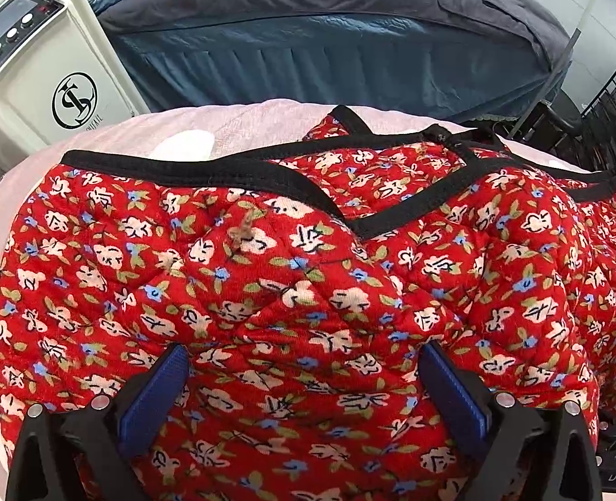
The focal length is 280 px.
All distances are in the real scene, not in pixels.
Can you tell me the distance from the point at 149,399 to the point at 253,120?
1.086 ft

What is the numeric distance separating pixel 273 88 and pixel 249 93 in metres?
0.096

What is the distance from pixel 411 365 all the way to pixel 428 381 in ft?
0.038

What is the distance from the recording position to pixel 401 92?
0.673 metres

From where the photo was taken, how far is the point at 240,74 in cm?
76.9

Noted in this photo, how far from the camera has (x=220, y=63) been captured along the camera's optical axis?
0.741m

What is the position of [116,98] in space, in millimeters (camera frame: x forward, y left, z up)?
(542, 522, 425)

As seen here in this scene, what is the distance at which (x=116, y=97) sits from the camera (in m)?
0.542

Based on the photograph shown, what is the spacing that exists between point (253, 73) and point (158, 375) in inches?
36.44

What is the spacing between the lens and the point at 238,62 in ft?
2.388

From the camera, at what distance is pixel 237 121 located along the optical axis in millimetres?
324

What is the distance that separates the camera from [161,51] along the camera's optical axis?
2.365ft

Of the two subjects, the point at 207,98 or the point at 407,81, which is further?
the point at 207,98

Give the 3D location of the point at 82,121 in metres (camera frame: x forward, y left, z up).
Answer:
(0.472, 0.565, 0.337)

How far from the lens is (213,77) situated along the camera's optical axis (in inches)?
31.52

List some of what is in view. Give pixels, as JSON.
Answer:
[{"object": "pink bedspread", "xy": [214, 125]}]

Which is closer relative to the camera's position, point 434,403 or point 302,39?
point 434,403

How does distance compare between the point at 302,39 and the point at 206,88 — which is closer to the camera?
the point at 302,39
